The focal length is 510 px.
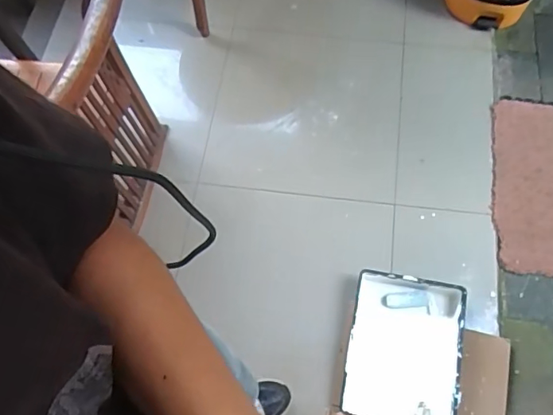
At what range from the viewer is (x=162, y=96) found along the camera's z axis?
5.970ft

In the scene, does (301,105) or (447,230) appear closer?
(447,230)

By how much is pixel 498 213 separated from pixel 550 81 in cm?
51.6

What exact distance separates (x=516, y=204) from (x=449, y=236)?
9.32 inches

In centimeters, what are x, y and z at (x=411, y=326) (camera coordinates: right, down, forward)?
(35.5, 30.8, 132.9)

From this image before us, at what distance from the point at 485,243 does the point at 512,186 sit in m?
0.204

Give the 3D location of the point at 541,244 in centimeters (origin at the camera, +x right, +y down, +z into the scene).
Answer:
(74.9, 10.4, 140.0)

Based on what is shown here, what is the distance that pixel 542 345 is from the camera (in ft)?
4.401

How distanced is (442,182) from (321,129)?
441 mm

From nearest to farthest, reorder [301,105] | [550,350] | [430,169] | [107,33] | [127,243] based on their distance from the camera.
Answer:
[127,243] → [107,33] → [550,350] → [430,169] → [301,105]

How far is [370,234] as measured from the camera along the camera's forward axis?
1.429m

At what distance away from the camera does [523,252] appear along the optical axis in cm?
140.3

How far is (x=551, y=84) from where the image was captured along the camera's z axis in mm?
1590

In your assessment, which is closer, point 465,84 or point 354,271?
point 354,271

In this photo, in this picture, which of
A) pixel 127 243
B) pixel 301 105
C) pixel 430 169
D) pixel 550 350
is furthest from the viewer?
pixel 301 105

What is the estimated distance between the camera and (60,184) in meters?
0.303

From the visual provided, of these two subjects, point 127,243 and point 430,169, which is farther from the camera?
point 430,169

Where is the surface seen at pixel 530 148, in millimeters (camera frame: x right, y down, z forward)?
(788, -184, 1522)

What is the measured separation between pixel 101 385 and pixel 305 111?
56.69 inches

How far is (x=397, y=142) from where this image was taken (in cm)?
157.1

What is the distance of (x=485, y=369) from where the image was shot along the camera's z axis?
1299 mm

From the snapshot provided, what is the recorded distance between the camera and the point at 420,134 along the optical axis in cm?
156.7

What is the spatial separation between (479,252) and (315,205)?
480 mm
